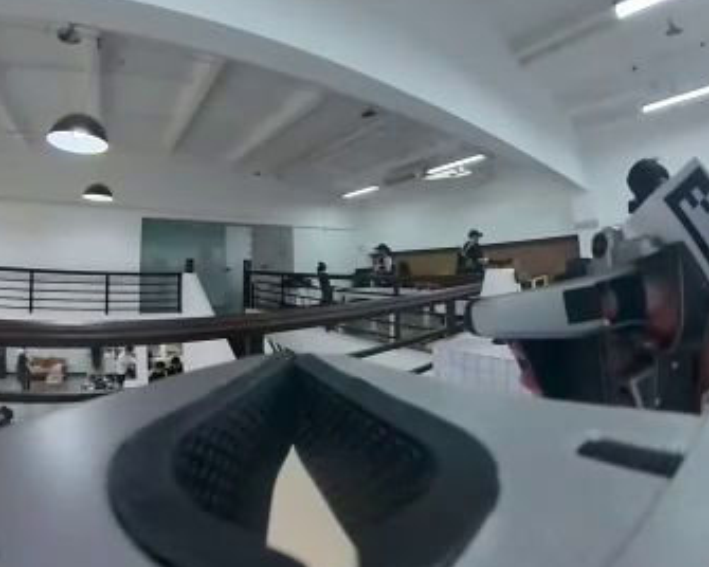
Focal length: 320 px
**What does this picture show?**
It shows a wide-angle view across the upper level of a large white indoor space, with black gripper fingers close to the camera, dark railings, a few people in the background and another device with a black-and-white marker on the right.

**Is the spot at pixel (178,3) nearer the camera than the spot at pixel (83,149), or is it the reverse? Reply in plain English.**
Of the spot at pixel (178,3) and the spot at pixel (83,149), the shallower in depth is the spot at pixel (178,3).

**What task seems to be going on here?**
A gripper is being held over a pale surface with nothing clearly in its grasp, so the exact task isn't clear.

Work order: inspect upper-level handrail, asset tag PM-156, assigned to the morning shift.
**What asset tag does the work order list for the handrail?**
The work order lists asset tag PM-156.

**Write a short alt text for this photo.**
Black gripper fingers over a pale surface in a bright white hall with dark railings.

